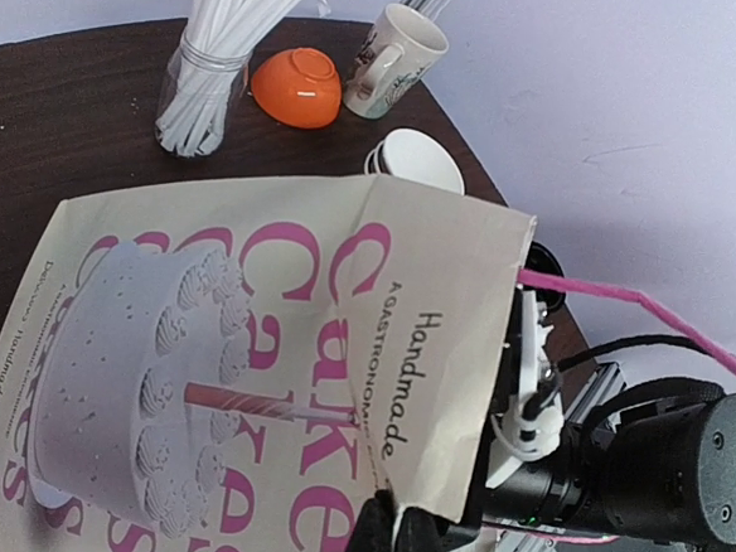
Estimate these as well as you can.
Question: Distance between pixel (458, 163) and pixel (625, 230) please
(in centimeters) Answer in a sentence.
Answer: The 3D distance between pixel (458, 163) and pixel (625, 230) comes to 27.5 cm.

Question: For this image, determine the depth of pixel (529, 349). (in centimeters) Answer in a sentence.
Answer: From where the picture was taken, pixel (529, 349) is about 10.6 cm away.

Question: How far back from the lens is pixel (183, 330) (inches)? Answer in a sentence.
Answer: The camera is separated from pixel (183, 330) by 6.0 in.

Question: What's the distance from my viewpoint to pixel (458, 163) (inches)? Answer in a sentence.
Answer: The camera sees pixel (458, 163) at a depth of 24.0 in.

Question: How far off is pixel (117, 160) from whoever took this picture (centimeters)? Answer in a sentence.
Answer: In this image, the depth of pixel (117, 160) is roughly 34.4 cm.

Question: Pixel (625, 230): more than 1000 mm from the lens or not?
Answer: no

